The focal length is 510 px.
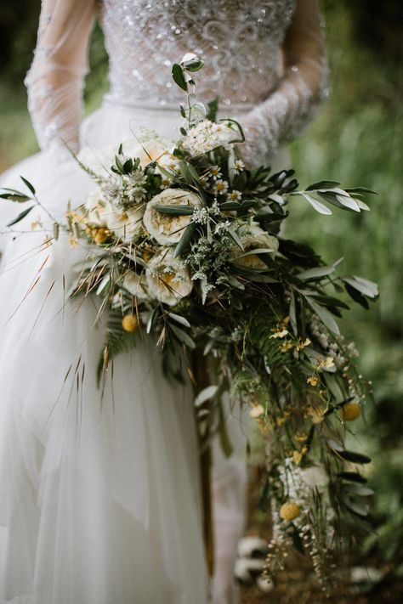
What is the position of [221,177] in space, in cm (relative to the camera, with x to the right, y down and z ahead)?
(4, -23, 94)

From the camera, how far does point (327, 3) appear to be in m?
2.52

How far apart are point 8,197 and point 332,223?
186 centimetres

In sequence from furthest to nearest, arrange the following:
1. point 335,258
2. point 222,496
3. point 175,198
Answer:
point 335,258 > point 222,496 > point 175,198

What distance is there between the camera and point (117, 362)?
0.99 metres

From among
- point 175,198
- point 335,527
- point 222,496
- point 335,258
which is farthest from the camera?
point 335,258

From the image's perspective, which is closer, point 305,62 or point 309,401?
point 309,401

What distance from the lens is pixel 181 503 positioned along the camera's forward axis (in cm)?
109

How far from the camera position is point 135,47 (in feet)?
3.78

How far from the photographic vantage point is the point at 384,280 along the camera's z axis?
7.54ft

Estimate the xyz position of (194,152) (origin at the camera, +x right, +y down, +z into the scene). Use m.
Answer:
(-0.01, -0.25, 0.87)

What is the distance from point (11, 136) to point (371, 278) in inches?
90.6

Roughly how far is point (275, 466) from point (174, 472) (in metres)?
0.21

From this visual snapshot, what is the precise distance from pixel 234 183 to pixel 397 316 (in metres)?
1.60

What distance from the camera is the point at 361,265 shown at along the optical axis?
94.7 inches

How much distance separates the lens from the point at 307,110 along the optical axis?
1.24 meters

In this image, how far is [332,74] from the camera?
8.48ft

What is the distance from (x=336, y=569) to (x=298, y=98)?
1371mm

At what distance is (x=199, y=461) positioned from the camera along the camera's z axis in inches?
49.4

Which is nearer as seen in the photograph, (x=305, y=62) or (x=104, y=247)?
(x=104, y=247)

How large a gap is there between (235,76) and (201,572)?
1108 millimetres

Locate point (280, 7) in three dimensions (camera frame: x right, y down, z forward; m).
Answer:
(0.18, -0.67, 1.17)

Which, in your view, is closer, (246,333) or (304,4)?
(246,333)
